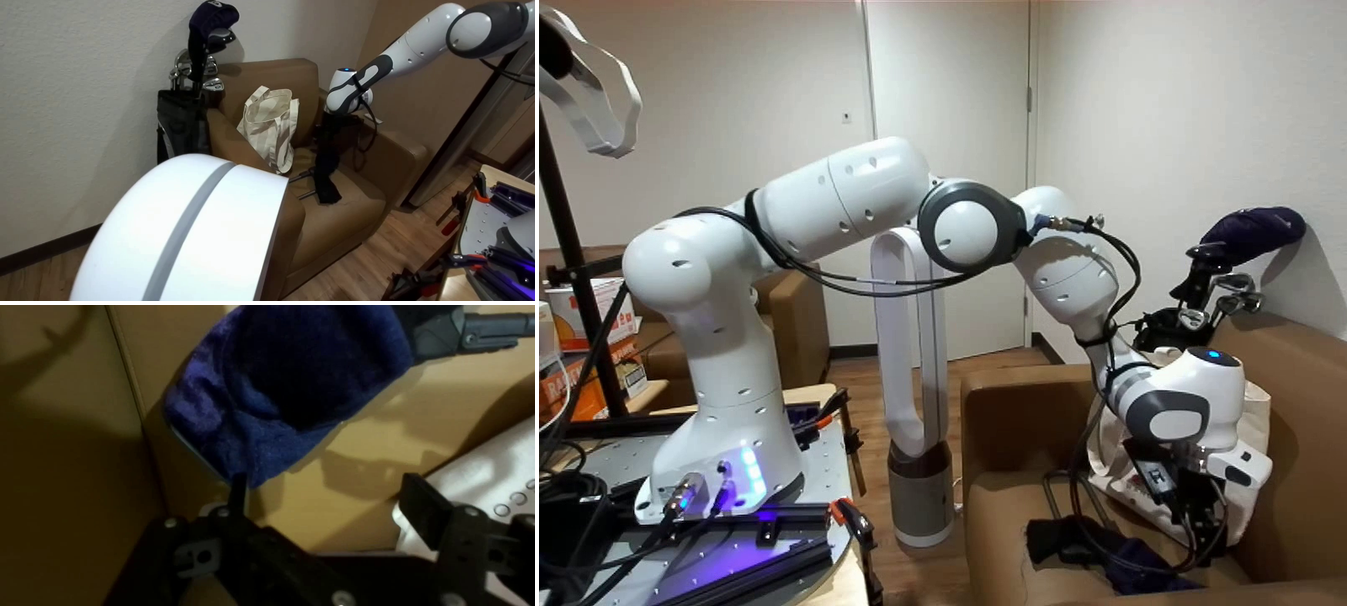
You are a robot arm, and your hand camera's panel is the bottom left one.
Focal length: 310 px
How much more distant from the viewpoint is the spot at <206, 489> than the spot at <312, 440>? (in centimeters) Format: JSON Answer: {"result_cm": 5.7}
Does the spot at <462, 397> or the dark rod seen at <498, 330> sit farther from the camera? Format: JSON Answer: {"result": "spot at <462, 397>"}
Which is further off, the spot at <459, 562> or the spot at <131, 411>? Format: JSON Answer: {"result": "spot at <131, 411>"}
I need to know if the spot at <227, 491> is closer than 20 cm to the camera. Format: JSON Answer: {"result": false}
